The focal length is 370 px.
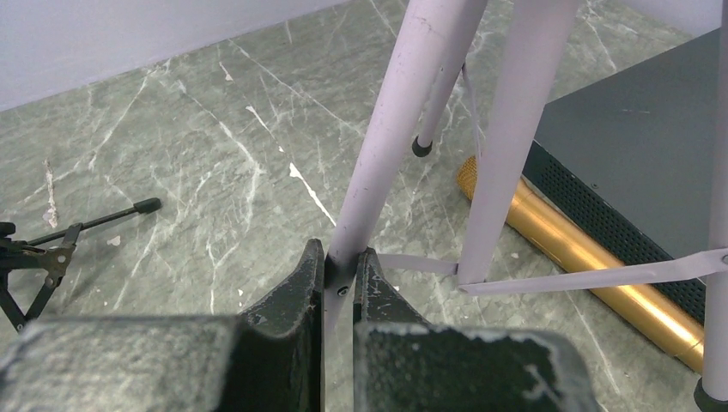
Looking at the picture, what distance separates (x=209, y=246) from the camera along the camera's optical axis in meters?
0.335

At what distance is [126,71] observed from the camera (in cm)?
49.5

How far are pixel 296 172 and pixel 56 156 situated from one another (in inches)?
10.62

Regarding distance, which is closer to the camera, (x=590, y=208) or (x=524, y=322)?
(x=524, y=322)

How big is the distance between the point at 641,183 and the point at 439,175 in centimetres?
17.5

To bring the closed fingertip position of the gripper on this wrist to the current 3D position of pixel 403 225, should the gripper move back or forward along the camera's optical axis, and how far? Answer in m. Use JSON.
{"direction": "forward", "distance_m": 0.198}

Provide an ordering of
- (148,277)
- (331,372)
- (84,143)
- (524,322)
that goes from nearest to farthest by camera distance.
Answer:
(331,372)
(524,322)
(148,277)
(84,143)

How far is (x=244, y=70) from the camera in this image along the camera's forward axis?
0.492 m

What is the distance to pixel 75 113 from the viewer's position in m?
0.445

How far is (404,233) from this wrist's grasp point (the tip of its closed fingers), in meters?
0.197

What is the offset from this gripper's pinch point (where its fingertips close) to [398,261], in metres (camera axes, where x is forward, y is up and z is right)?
(0.137, -0.023, 0.034)

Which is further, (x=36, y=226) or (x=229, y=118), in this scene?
(x=229, y=118)

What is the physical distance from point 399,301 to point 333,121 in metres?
0.367

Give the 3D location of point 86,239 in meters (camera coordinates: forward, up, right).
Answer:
(0.341, -0.029, -0.258)

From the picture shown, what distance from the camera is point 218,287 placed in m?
0.312

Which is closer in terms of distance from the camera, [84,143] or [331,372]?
[331,372]

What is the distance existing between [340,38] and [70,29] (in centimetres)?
33.4

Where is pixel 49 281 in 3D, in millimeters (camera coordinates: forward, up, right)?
(268, -54, -230)

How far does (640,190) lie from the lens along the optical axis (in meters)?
0.312

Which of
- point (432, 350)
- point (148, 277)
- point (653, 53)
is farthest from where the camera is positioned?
point (653, 53)

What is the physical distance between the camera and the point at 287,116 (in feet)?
1.436

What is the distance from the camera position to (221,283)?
31.4cm

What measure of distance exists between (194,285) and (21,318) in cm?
11.7

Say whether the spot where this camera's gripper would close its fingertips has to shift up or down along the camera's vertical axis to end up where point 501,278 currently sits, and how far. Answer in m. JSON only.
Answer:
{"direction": "down", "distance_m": 0.042}

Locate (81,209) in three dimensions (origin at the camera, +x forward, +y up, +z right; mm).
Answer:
(361, -2, -276)

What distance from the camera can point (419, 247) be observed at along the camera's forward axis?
13.11 inches

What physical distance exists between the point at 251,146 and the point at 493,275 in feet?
0.925
